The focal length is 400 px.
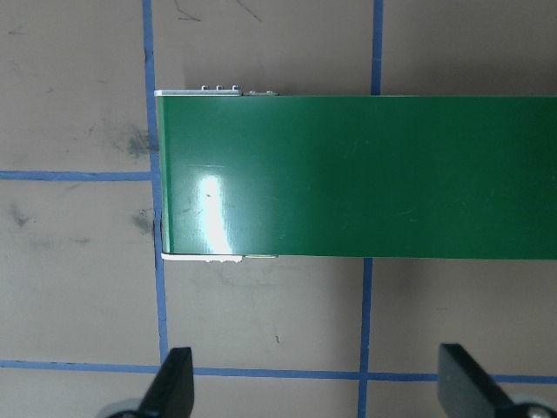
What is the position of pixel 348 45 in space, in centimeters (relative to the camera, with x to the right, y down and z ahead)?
(6.9, -17.0, 42.2)

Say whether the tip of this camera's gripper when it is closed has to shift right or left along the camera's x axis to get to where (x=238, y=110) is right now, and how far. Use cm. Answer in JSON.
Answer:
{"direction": "left", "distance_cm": 5.2}

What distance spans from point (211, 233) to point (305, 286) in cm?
13.9

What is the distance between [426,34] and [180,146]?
27.6 cm

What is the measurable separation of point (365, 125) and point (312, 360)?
28.3cm

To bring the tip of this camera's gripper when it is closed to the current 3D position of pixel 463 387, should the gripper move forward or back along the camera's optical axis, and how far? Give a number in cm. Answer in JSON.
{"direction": "back", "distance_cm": 3.5}

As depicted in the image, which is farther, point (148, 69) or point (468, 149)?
point (148, 69)

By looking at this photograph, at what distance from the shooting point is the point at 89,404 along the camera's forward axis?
0.51 meters

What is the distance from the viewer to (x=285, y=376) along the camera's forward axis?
48.7cm

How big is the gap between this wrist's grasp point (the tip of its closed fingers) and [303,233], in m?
0.23

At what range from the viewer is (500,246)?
0.38 metres

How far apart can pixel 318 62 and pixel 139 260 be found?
302 mm

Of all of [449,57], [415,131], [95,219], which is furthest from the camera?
[95,219]

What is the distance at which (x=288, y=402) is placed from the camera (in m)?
0.49

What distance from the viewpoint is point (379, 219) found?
381mm

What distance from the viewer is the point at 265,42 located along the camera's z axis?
0.42 meters

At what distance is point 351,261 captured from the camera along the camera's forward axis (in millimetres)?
459

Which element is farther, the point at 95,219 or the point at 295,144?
the point at 95,219

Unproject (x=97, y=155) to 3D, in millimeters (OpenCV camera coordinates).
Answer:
(-208, -60, 454)

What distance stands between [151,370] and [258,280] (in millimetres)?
178

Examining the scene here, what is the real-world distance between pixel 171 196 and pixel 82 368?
27.8 cm

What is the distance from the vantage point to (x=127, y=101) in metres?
0.44

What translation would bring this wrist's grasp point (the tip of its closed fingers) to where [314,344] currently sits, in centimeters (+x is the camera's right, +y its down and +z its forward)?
(2.6, 10.3, 31.8)

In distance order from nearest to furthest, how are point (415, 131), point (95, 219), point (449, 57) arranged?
point (415, 131)
point (449, 57)
point (95, 219)

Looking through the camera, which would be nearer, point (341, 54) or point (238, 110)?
point (238, 110)

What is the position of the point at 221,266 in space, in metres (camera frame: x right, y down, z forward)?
(-0.071, 0.067, 0.468)

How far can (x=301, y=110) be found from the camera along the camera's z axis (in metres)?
0.37
